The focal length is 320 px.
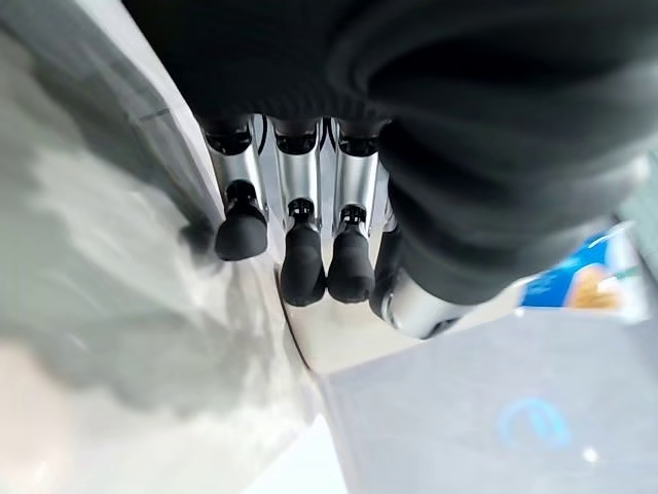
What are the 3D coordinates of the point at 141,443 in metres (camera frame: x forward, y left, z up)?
(0.062, 0.037, -0.034)

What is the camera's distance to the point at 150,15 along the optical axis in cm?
6.2

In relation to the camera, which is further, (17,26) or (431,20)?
(17,26)

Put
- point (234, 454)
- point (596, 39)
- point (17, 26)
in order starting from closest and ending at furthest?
point (596, 39)
point (17, 26)
point (234, 454)

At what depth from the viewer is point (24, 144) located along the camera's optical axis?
0.186 ft

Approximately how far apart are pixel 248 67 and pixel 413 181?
1.68 inches

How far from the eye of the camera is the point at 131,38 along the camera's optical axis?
112mm

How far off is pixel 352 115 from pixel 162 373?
0.074 meters

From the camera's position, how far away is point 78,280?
5.9 centimetres

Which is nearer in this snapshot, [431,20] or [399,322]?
[431,20]

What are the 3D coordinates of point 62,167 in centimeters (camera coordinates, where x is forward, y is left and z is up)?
(6.4, 5.4, 2.0)

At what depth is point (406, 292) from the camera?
0.330ft

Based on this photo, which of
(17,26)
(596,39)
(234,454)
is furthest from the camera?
(234,454)

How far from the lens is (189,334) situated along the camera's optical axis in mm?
89

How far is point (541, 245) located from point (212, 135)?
105 mm

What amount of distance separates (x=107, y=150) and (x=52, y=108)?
14 millimetres

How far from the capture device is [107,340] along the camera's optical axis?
2.41 inches

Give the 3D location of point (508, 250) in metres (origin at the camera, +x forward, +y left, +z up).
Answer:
(0.063, -0.034, 0.003)

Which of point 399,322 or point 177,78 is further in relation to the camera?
point 399,322

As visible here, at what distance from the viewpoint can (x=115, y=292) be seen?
67 millimetres

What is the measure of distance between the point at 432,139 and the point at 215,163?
9.1 centimetres

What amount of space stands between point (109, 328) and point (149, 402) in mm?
18

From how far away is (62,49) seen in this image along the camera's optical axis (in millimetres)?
75
